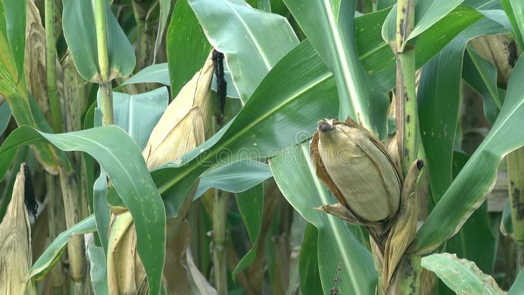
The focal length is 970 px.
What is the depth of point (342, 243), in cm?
113.9
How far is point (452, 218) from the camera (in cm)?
98.2
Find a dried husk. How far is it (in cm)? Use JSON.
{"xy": [403, 224], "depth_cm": 96.9}
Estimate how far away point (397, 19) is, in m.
0.98
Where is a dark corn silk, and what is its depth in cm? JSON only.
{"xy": [220, 78], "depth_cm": 116.8}
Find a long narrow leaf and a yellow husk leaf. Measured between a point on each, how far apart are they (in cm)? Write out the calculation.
Long narrow leaf: pixel (259, 123), depth ≈ 110.6 cm
Yellow husk leaf: pixel (160, 153), depth ≈ 111.4 cm
Offset in the image plane ≈ 11.8 cm
Depth offset = 111.4 − 110.6 = 0.8 cm
Total distance = √(offset in the image plane² + depth offset²) = √(11.8² + 0.8²) = 11.8 cm
